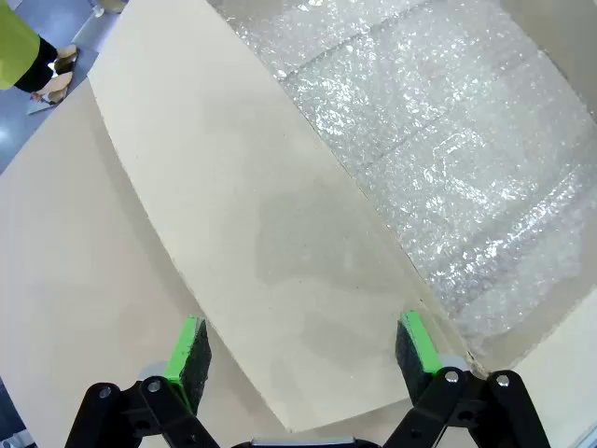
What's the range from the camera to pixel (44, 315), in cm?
27.8 centimeters
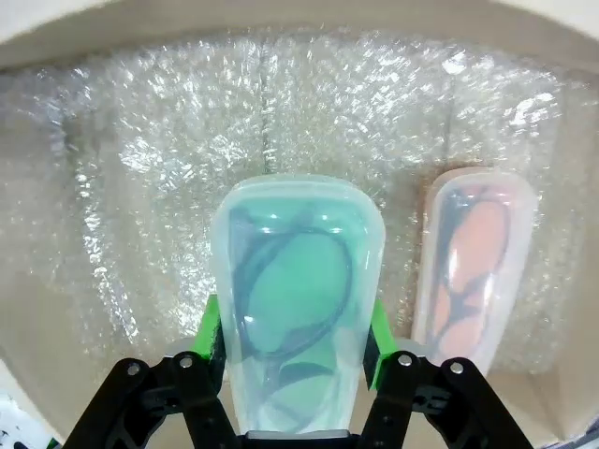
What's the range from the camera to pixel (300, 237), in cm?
11.1 centimeters
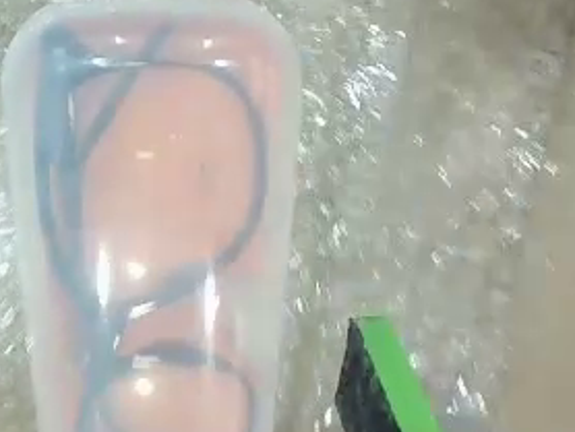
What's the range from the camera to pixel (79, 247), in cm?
16.8 centimeters
